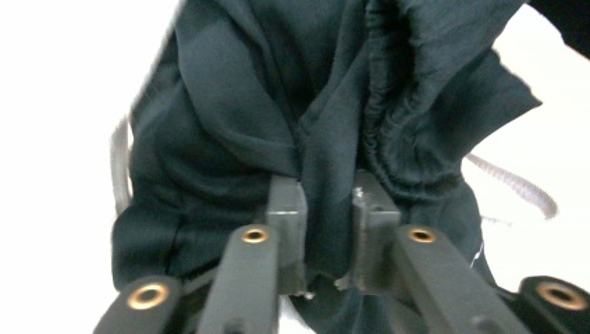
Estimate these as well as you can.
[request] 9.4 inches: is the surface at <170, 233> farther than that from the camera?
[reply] No.
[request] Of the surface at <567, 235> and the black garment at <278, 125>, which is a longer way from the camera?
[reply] The surface at <567, 235>.
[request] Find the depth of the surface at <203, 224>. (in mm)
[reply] 117 millimetres.
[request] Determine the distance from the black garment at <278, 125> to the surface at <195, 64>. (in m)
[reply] 0.035 metres.
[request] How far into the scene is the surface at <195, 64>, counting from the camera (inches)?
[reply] 3.9 inches.
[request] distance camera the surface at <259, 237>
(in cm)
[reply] 7.1 centimetres.
